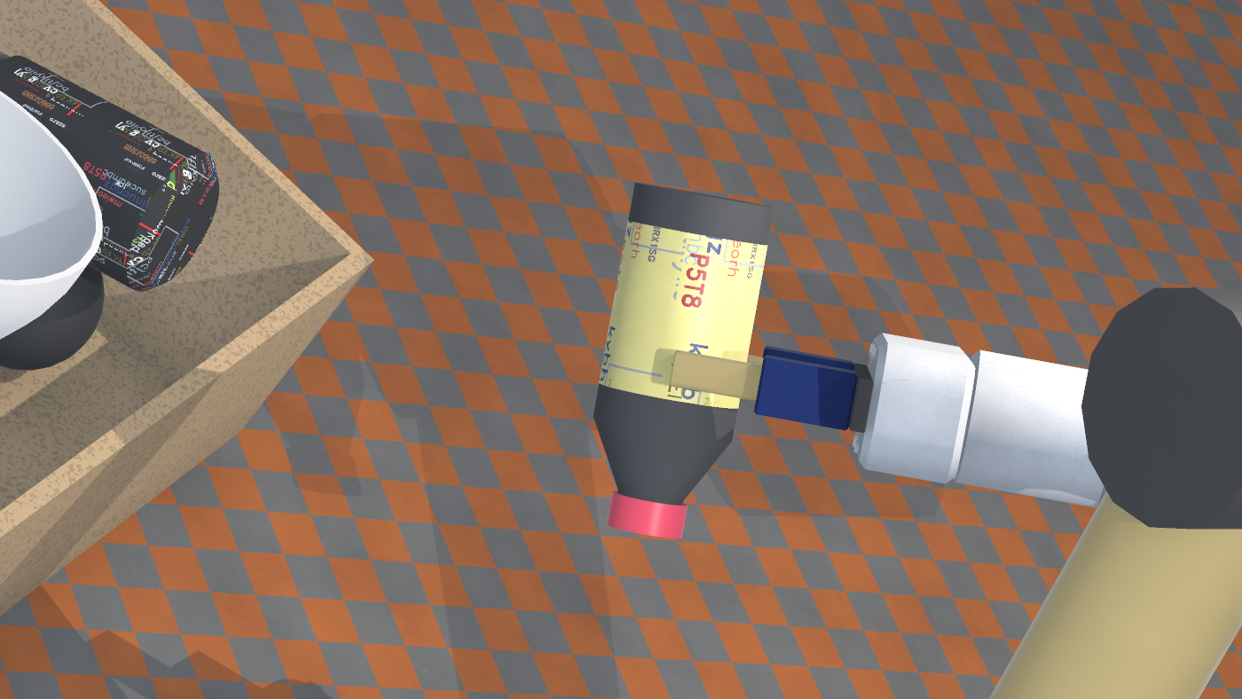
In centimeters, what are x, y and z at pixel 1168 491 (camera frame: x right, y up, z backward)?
(18.4, -4.8, -157.9)

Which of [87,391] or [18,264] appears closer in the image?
[18,264]

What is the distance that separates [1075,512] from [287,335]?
57.7cm

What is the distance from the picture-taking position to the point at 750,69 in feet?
8.291

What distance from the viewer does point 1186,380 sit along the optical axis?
157.4 centimetres

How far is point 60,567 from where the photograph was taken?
1972mm

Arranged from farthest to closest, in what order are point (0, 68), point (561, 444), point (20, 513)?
point (561, 444), point (0, 68), point (20, 513)

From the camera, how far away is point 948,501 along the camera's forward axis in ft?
7.761

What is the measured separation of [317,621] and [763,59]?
1.986 ft

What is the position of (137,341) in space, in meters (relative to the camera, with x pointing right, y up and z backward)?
(-0.216, 0.003, -2.095)

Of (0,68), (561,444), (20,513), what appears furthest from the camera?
(561,444)

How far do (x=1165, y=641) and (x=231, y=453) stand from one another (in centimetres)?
59.5

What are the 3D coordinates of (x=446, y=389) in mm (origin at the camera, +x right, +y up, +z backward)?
(-82, -19, -2200)

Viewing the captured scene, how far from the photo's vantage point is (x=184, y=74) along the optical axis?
7.376 ft

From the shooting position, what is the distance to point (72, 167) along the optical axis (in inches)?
75.45

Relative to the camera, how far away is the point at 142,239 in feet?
6.394

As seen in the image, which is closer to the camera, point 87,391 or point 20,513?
point 20,513

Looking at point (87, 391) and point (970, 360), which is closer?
point (970, 360)

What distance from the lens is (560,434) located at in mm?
2226

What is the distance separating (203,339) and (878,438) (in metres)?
0.421

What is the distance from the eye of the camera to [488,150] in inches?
92.33

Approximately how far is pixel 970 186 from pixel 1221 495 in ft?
3.349

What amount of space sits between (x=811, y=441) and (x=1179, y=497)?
765mm
